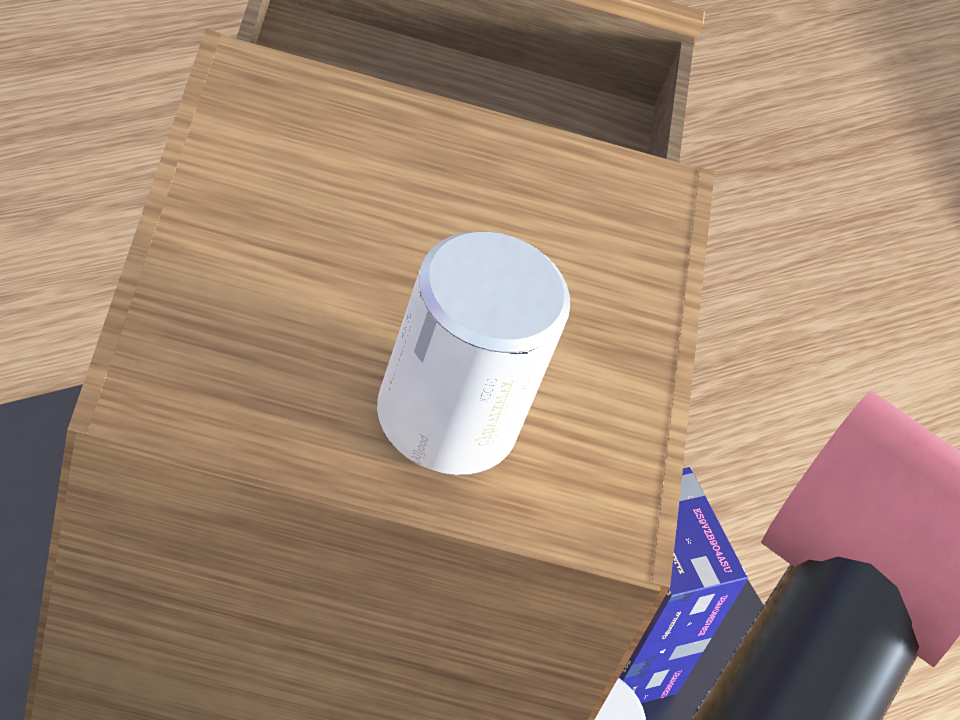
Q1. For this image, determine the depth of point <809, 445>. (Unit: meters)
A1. 2.75 metres

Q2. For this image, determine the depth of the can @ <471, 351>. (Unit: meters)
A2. 1.01 metres

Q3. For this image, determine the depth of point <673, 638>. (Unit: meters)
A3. 1.48 metres

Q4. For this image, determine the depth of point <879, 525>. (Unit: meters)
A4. 0.91 metres

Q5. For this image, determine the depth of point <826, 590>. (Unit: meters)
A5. 0.91 metres

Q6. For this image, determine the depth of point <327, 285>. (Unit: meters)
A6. 1.15 metres

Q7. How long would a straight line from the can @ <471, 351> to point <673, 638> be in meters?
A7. 0.53 metres

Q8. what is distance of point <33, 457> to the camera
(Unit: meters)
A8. 1.56 metres

